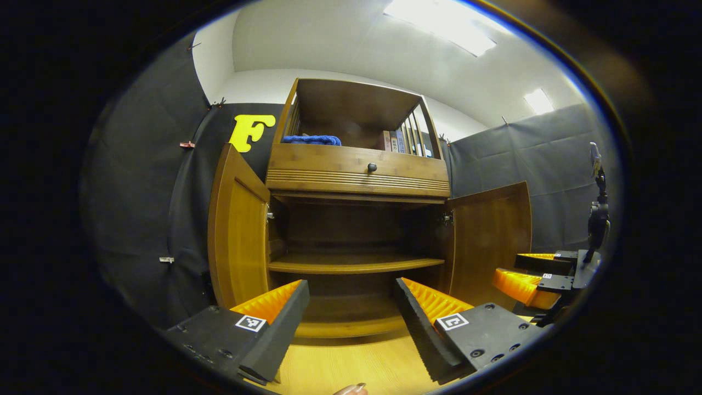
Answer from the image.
the spot at 413,73 depth from viewpoint (centimeters): 161.0
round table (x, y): Not visible.
pixel of the shoe cabinet: 356,181
the spot at 419,195 depth (from camera) (centimeters): 50.4
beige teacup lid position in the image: Not in frame.
